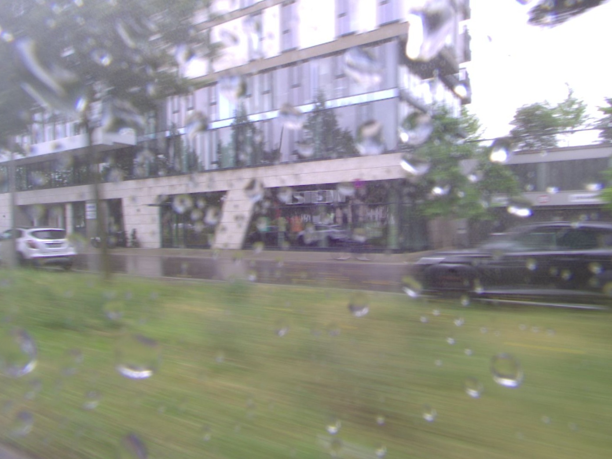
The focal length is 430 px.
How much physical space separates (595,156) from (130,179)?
30.1m

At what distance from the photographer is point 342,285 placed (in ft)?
22.5

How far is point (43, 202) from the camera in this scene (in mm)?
38084

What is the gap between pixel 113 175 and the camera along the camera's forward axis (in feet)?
112

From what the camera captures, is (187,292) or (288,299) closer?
(288,299)

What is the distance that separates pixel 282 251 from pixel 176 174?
33.2 feet

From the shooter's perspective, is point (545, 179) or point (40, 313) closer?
point (40, 313)

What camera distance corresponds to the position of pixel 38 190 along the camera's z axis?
126 ft

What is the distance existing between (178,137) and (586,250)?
2630 centimetres

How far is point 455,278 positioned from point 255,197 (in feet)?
59.5

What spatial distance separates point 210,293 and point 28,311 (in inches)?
103

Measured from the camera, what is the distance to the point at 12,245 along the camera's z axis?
49.5ft

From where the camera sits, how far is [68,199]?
3568 cm

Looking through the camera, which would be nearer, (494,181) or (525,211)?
(494,181)

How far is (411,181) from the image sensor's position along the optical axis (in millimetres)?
20329

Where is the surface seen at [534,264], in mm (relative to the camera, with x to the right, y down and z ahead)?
(3785, 562, 6956)

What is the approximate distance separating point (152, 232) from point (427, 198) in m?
18.4

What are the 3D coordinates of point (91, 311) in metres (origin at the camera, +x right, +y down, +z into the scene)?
(-3.09, 1.14, 6.40)

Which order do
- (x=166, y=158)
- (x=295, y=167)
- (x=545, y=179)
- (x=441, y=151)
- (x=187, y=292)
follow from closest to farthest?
1. (x=187, y=292)
2. (x=441, y=151)
3. (x=295, y=167)
4. (x=545, y=179)
5. (x=166, y=158)

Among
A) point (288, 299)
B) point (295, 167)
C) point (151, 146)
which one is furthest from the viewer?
point (151, 146)

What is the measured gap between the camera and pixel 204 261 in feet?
62.3

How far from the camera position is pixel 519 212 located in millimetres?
26877

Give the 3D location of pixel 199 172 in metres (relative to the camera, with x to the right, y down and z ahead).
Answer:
(-6.65, -3.44, 27.47)
